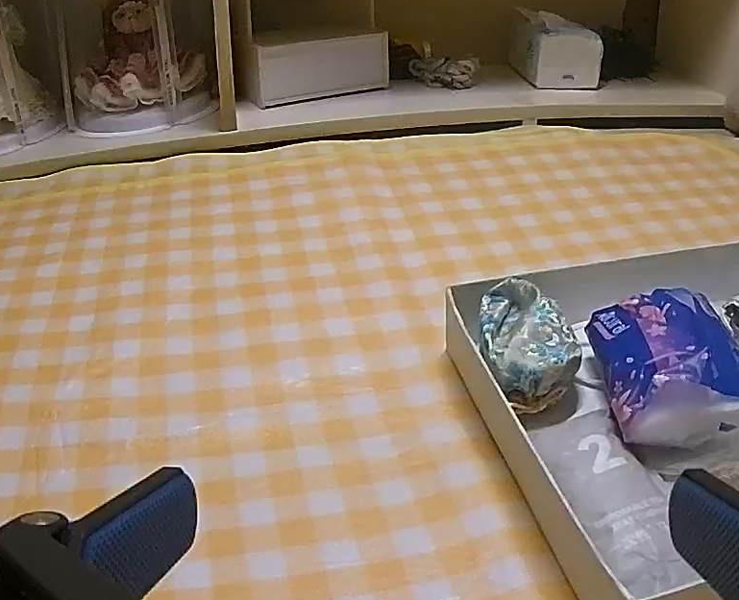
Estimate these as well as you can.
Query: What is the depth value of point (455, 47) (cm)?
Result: 100.3cm
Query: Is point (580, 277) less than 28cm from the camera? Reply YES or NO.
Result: NO
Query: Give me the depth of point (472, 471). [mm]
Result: 409mm
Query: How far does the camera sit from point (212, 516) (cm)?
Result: 38.2cm
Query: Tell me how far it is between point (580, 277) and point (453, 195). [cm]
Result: 20.9cm
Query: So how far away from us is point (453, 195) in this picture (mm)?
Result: 681mm
